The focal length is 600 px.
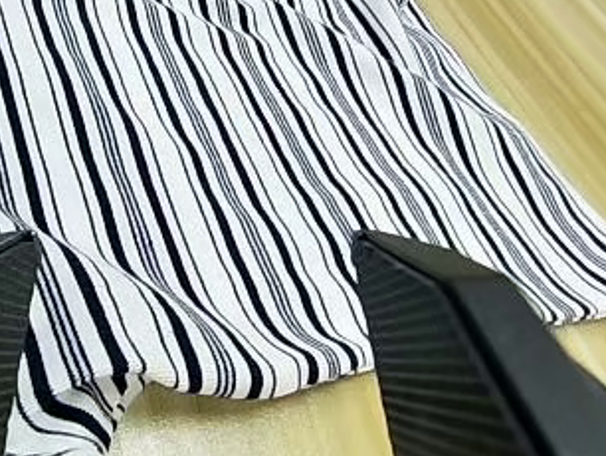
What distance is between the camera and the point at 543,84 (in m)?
0.338

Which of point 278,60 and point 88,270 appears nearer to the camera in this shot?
point 88,270

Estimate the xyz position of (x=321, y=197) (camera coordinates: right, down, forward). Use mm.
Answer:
(6, -11, 212)

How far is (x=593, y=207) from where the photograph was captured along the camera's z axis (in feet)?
0.931

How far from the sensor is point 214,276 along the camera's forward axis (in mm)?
174

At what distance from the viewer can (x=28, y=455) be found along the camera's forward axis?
0.114 meters

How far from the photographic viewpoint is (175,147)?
0.640 ft

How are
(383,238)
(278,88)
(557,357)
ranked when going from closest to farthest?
(557,357) → (383,238) → (278,88)

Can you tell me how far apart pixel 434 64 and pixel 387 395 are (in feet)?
0.747

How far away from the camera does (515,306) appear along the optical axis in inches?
2.87

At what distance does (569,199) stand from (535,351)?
0.222m

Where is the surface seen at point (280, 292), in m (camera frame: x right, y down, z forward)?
(-0.007, 0.019, 0.180)

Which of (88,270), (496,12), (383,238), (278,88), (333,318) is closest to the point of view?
(383,238)

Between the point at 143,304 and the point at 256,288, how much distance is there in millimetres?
43

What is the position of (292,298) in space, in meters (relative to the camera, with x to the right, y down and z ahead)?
(-0.004, 0.021, 0.182)

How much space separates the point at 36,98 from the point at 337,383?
0.417 feet

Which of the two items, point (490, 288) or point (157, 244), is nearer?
point (490, 288)

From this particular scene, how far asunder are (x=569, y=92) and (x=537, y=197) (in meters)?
0.108

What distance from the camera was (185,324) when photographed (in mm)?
145

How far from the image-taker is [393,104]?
263 millimetres

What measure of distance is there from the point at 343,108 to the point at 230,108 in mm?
53

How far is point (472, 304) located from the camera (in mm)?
72
